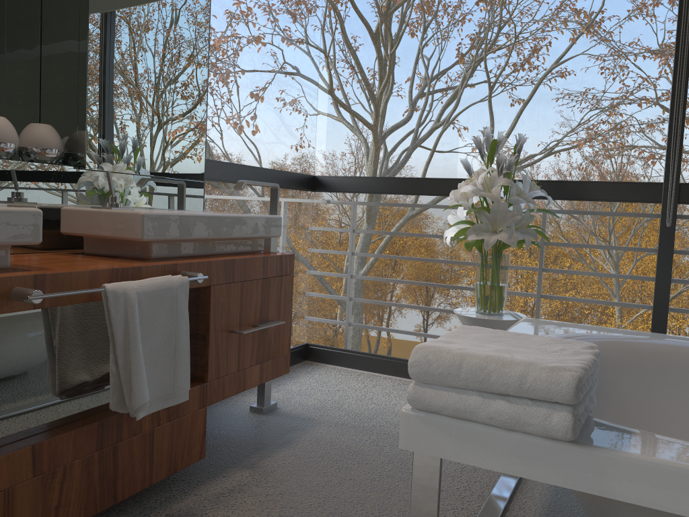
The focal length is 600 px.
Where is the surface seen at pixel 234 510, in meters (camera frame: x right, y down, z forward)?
(-0.32, 0.75, 1.74)

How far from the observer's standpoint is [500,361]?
3.54 feet

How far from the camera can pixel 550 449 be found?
3.46 ft

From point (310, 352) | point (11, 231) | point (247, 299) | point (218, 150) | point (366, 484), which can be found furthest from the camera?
point (218, 150)

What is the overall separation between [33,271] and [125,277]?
9.7 inches

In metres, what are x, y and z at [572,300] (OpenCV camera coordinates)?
(2.32, 0.49, 6.09)

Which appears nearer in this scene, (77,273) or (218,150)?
(77,273)

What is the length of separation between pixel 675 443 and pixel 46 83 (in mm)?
2121

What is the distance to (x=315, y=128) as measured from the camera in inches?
232

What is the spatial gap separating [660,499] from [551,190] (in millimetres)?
2057

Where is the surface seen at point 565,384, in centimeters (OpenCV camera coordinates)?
(37, 22, 101)

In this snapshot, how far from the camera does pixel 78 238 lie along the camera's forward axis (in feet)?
6.59

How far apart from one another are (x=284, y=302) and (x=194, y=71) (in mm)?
1023

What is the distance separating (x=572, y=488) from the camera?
104cm

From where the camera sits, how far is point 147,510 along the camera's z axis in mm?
1715

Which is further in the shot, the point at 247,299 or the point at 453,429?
the point at 247,299

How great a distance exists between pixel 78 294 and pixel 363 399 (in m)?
1.66

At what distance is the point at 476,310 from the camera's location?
258 centimetres

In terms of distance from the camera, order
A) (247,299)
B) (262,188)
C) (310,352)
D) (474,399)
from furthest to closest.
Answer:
(262,188) > (310,352) > (247,299) > (474,399)

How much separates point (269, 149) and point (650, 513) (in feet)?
14.9

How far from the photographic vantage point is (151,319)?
1.58 m

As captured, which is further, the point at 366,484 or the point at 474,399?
the point at 366,484

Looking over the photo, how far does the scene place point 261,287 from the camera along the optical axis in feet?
7.15
